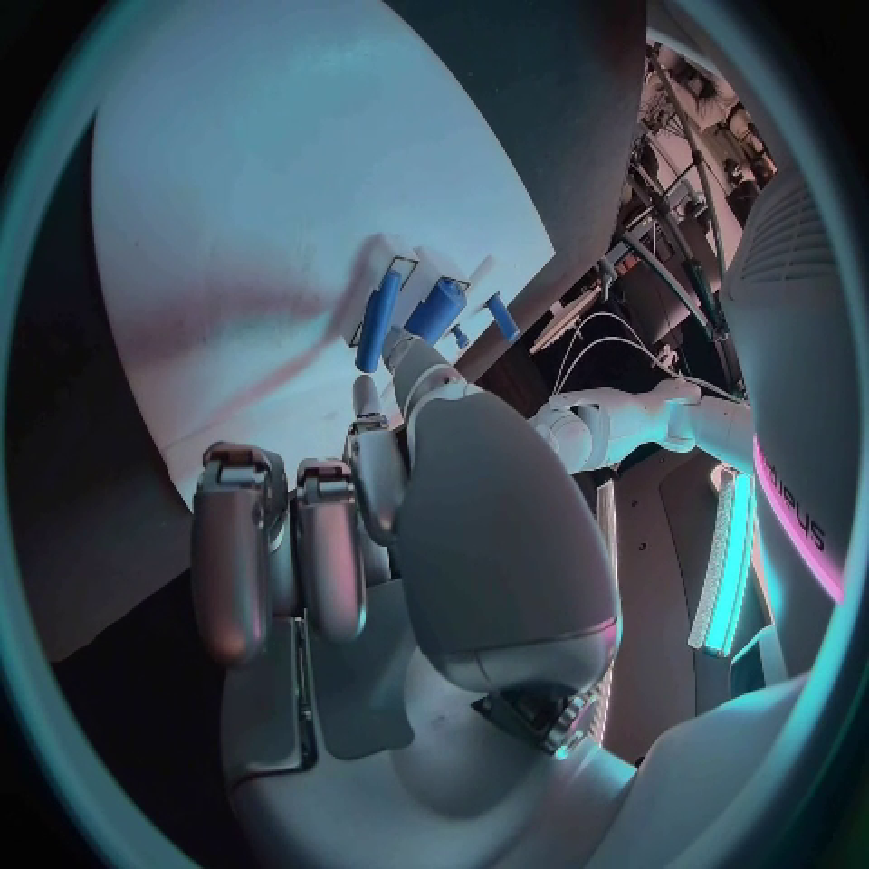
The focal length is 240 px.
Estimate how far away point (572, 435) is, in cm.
34.3
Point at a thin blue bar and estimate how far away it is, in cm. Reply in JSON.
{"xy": [381, 321], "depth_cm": 12.3}
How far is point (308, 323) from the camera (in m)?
0.118
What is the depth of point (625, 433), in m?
0.347
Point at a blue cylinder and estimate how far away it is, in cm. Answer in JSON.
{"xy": [435, 308], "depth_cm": 14.2}
